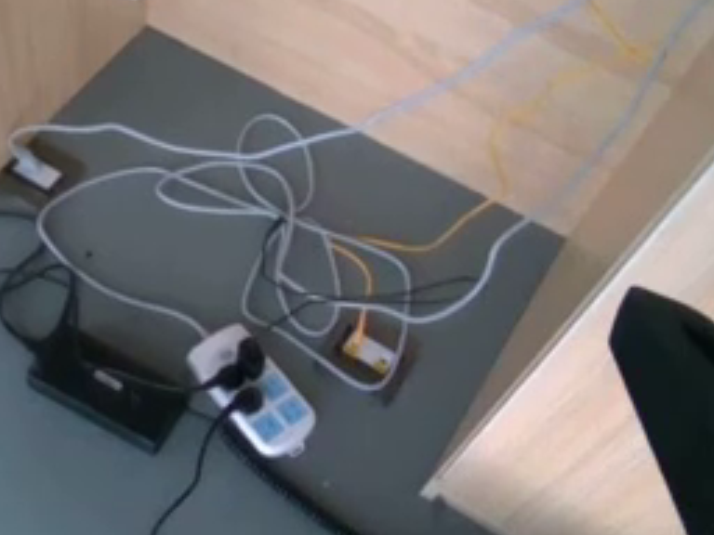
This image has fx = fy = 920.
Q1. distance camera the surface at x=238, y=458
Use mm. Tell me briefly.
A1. The depth of the surface at x=238, y=458 is 1042 mm.

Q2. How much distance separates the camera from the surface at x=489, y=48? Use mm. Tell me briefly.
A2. From the lens, the surface at x=489, y=48 is about 1131 mm away.

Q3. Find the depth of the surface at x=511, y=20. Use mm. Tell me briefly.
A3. Measured from the camera, the surface at x=511, y=20 is 1098 mm away.

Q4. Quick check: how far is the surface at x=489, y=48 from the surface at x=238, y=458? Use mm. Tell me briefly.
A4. Measured in 3D, the distance from the surface at x=489, y=48 to the surface at x=238, y=458 is 548 mm.

